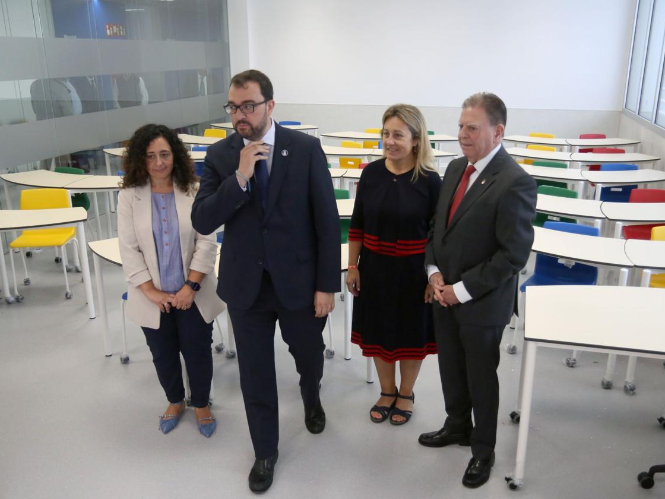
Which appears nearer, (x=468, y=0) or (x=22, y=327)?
(x=22, y=327)

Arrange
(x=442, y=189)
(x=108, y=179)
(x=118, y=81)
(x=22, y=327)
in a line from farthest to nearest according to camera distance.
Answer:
1. (x=118, y=81)
2. (x=108, y=179)
3. (x=22, y=327)
4. (x=442, y=189)

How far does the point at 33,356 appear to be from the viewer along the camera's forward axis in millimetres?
3971

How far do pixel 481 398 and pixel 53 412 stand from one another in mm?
2461

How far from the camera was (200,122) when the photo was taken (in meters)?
9.86

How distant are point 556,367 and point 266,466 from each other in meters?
2.14

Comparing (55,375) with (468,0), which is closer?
(55,375)

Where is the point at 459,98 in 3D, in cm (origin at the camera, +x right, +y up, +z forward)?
(238, 282, 1044)

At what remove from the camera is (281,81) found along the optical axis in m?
11.3

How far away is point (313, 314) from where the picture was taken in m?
2.56

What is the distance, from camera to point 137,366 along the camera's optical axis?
3.82 meters

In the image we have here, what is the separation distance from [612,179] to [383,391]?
12.5 feet

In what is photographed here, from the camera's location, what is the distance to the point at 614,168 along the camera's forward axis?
631 centimetres

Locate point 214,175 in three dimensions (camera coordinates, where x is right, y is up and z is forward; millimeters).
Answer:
(-491, 308, 2333)

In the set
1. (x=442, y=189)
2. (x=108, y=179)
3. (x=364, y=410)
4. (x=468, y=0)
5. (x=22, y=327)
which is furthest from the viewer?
(x=468, y=0)

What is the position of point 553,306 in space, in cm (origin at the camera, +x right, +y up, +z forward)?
(105, -27, 264)

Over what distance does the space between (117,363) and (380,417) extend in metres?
1.90

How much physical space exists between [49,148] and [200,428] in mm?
4499

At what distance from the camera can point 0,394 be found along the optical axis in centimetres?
351

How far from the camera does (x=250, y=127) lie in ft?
7.03

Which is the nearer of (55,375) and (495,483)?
(495,483)

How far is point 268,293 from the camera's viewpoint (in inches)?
96.6

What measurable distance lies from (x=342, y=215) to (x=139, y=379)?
1.87 m
